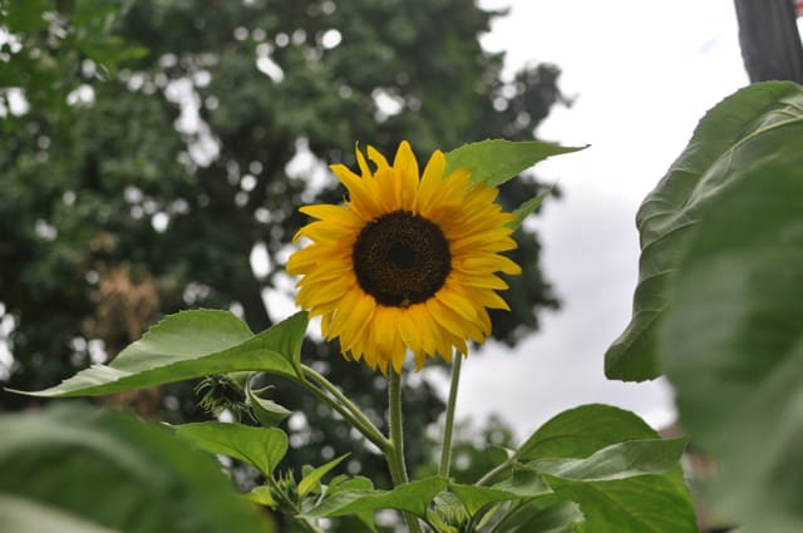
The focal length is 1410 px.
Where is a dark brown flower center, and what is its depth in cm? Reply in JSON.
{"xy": [400, 258], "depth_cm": 103.7}
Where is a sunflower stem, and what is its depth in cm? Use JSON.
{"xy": [451, 415], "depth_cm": 90.9}
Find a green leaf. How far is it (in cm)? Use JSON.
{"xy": [191, 355], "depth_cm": 81.2}
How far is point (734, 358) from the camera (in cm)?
49.1
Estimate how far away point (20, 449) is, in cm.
47.6
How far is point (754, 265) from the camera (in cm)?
50.4
